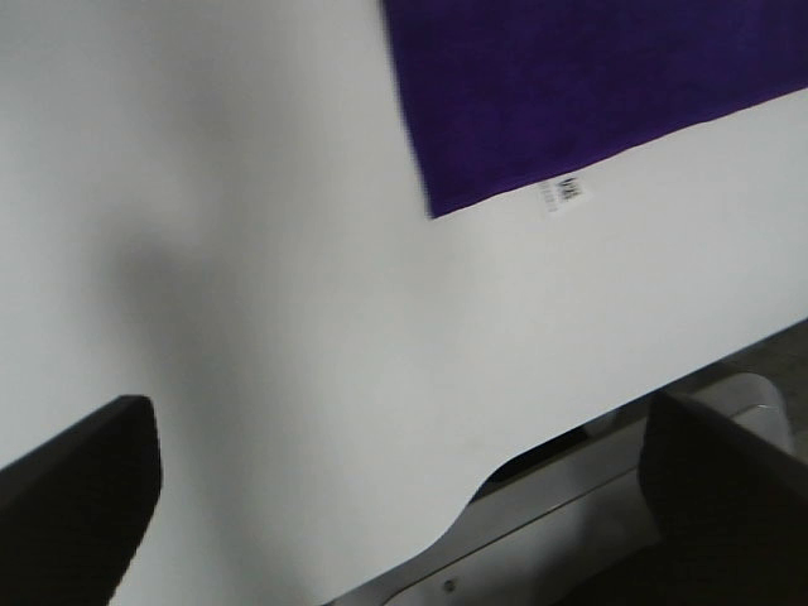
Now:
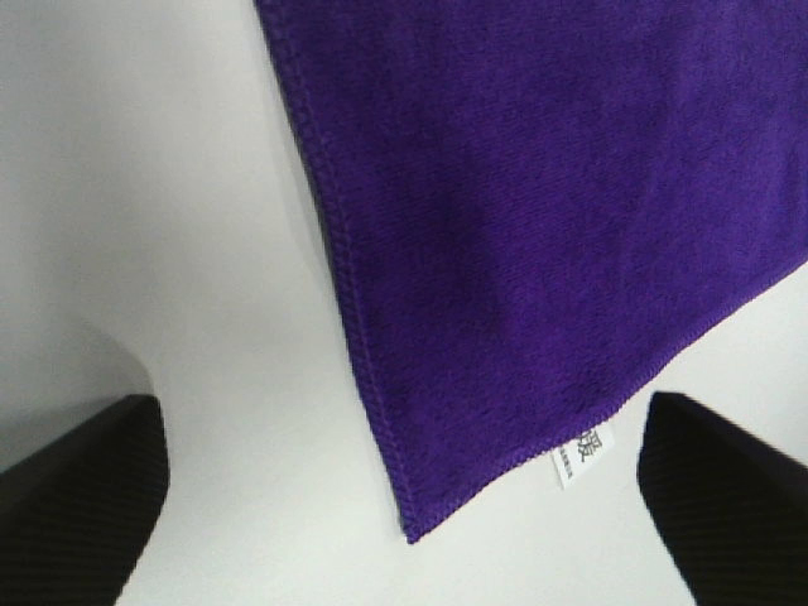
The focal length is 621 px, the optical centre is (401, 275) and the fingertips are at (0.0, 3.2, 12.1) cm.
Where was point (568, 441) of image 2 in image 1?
[549, 178]
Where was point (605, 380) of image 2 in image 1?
[577, 143]
